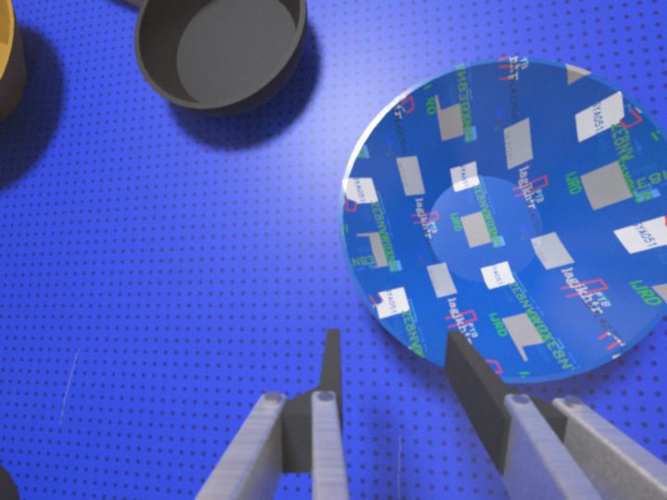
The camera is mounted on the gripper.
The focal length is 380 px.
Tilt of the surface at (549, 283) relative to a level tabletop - 43°
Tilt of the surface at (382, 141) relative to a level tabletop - 46°
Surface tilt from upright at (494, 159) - 47°
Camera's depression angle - 76°
